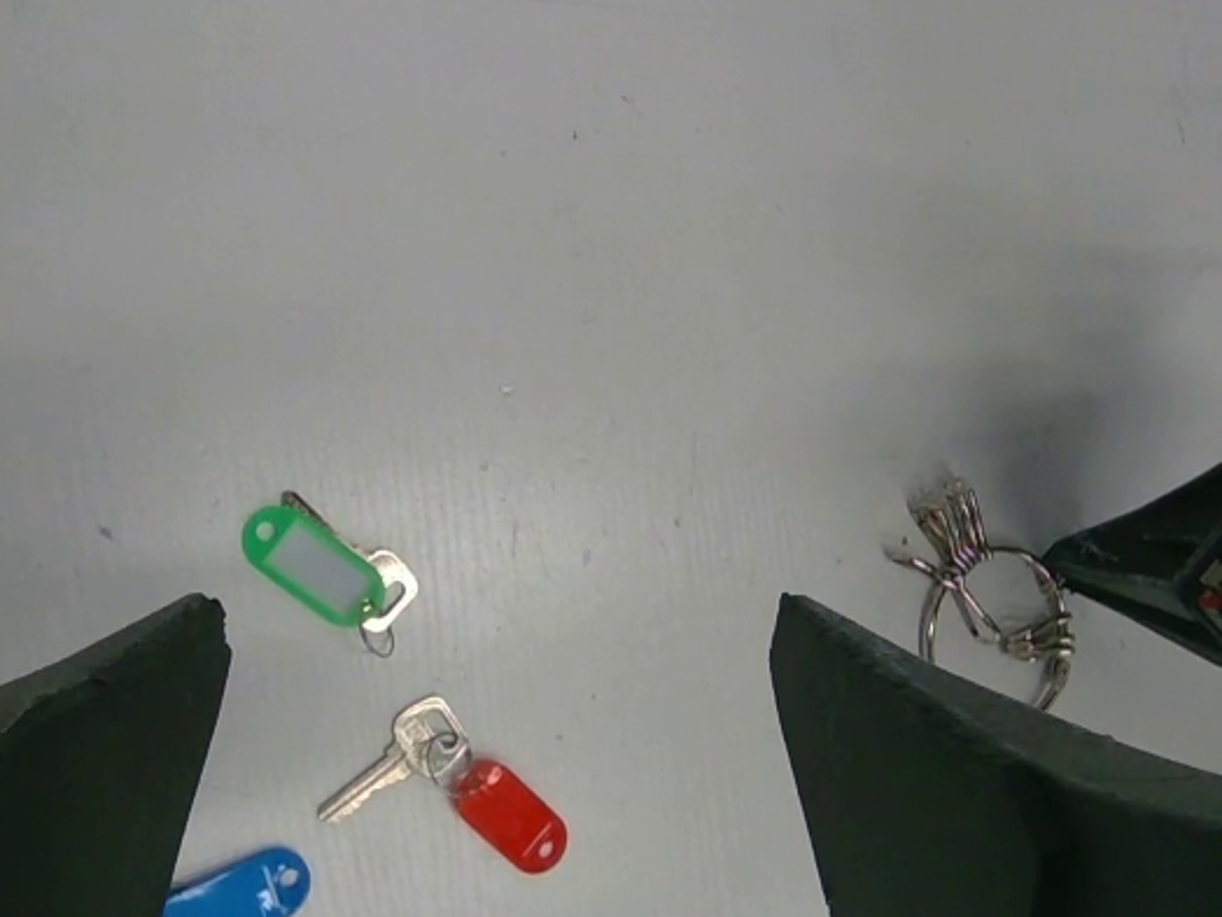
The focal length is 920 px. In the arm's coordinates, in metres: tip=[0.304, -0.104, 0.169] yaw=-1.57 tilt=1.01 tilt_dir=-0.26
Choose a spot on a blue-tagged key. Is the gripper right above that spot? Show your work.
Blue-tagged key: at (234, 901)
Where the gripper would land: (323, 591)
Gap right in the picture ≈ -0.024 m
Gap up in the picture ≈ -0.092 m
Picture right, in the arm's axes = (cos(yaw), sin(yaw)) = (cos(-1.57), sin(-1.57)) = (0.001, -1.000)
Picture up, in the arm's axes = (-sin(yaw), cos(yaw)) = (1.000, 0.001)
Move = gap right × picture right + gap up × picture up = -0.024 × (0.001, -1.000) + (-0.092) × (1.000, 0.001) = (-0.092, 0.024) m
Goal = tip + move = (0.304, -0.104) + (-0.092, 0.024) = (0.212, -0.080) m
Distance to move = √((-0.092)² + 0.024²) = 0.095 m
Lined up (within 0.02 m)? 0.095 ≥ 0.02, so no
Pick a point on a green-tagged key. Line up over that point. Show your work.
Green-tagged key: at (315, 565)
Where the gripper would land: (323, 591)
Gap right in the picture ≈ -0.003 m
Gap up in the picture ≈ 0.008 m
Picture right, in the arm's axes = (cos(yaw), sin(yaw)) = (cos(-1.57), sin(-1.57)) = (0.001, -1.000)
Picture up, in the arm's axes = (-sin(yaw), cos(yaw)) = (1.000, 0.001)
Move = gap right × picture right + gap up × picture up = -0.003 × (0.001, -1.000) + 0.008 × (1.000, 0.001) = (0.008, 0.003) m
Goal = tip + move = (0.304, -0.104) + (0.008, 0.003) = (0.312, -0.101) m
Distance to move = √(0.008² + 0.003²) = 0.009 m
Lined up to begin with (within 0.02 m)? 0.009 < 0.02, so yes
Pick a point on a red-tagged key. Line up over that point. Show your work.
Red-tagged key: at (502, 815)
Where the gripper would land: (323, 591)
Gap right in the picture ≈ 0.061 m
Gap up in the picture ≈ -0.073 m
Picture right, in the arm's axes = (cos(yaw), sin(yaw)) = (cos(-1.57), sin(-1.57)) = (0.001, -1.000)
Picture up, in the arm's axes = (-sin(yaw), cos(yaw)) = (1.000, 0.001)
Move = gap right × picture right + gap up × picture up = 0.061 × (0.001, -1.000) + (-0.073) × (1.000, 0.001) = (-0.073, -0.061) m
Goal = tip + move = (0.304, -0.104) + (-0.073, -0.061) = (0.231, -0.165) m
Distance to move = √((-0.073)² + (-0.061)²) = 0.095 m
Lined up to begin with (within 0.02 m)? 0.095 ≥ 0.02, so no
